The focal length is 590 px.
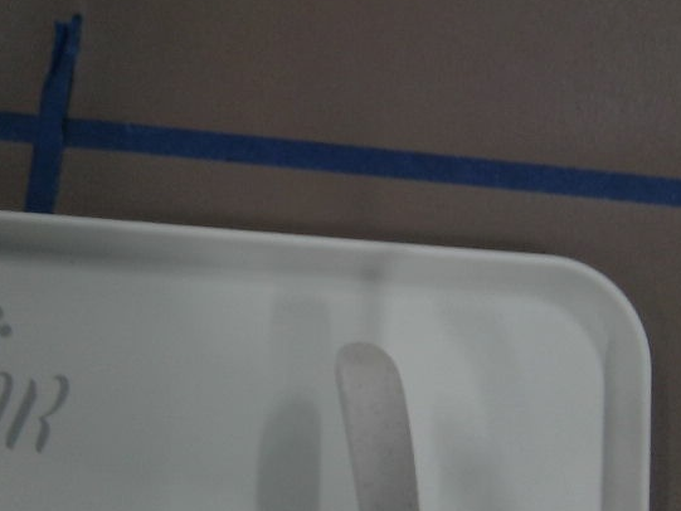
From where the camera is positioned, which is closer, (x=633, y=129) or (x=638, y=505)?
(x=638, y=505)

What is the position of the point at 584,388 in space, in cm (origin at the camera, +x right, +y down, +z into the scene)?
(8.1, 4.4, 19.1)

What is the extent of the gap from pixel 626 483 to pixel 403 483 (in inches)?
3.98

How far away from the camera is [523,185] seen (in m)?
0.204

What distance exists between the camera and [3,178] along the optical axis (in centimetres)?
20.1

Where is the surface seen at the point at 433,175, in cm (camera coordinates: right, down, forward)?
(3.2, -2.8, 20.4)

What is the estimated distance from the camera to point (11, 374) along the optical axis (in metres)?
0.188

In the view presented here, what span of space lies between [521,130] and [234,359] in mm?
127

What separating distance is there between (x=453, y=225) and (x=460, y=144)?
0.029m

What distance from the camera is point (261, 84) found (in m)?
0.208

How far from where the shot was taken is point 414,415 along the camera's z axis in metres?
0.188

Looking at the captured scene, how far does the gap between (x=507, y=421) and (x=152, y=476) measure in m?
0.115

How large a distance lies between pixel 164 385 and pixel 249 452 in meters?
0.035

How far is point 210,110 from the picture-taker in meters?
0.206

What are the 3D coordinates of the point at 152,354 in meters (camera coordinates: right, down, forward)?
(-0.061, 0.032, 0.190)

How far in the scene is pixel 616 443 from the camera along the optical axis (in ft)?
0.604

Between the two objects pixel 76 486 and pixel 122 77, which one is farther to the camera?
pixel 122 77

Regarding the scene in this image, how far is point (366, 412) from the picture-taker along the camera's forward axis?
12.3 cm

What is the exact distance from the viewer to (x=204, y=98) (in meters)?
0.207

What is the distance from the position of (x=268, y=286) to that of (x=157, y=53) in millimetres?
91
